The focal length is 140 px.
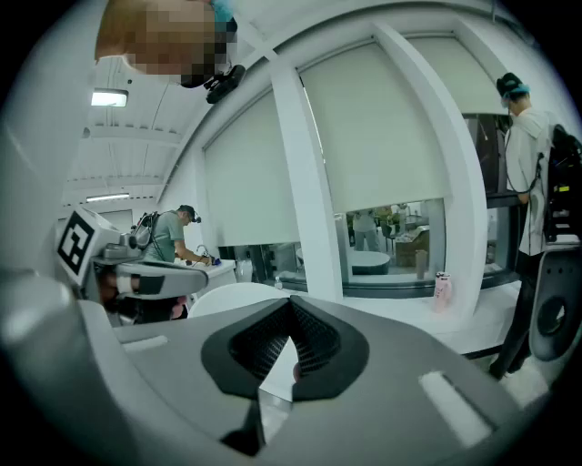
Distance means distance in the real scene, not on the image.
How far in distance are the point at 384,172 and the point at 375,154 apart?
135mm

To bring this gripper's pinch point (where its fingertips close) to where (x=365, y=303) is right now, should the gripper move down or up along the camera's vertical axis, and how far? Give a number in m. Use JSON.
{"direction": "down", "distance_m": 0.513}

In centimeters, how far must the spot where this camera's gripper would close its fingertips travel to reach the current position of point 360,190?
91.1

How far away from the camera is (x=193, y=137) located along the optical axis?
1.726 m

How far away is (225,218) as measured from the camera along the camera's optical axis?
1.638 metres

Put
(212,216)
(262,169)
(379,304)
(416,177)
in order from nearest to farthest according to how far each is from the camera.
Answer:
(416,177) → (379,304) → (262,169) → (212,216)

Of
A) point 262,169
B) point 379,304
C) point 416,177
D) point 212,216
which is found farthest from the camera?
point 212,216

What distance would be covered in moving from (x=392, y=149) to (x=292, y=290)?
1.462 metres

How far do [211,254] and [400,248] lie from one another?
2286mm

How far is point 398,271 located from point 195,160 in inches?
114.36

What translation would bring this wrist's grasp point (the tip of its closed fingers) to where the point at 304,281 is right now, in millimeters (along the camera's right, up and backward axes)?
(134, -476, -1278)

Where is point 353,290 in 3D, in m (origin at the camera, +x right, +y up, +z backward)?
(0.526, -0.514, -1.072)

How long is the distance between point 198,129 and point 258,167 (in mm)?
1519

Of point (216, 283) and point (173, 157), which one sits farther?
point (173, 157)

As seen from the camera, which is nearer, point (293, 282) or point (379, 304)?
point (379, 304)

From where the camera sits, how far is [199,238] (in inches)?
70.76

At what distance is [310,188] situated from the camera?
85.7cm

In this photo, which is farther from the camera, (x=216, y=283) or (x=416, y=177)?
(x=216, y=283)

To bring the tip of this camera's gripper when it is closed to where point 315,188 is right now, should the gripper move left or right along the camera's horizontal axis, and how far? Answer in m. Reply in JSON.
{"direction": "right", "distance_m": 0.153}

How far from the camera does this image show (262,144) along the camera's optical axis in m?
1.196

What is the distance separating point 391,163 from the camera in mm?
697

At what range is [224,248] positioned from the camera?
6.664 feet

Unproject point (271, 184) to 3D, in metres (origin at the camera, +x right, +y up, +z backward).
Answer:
(-0.185, 0.420, -1.193)

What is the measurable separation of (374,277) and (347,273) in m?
0.233

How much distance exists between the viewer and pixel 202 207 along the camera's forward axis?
5.987 ft

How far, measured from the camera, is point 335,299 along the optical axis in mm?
850

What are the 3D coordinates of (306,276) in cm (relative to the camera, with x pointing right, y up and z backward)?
(10.5, -31.9, -94.1)
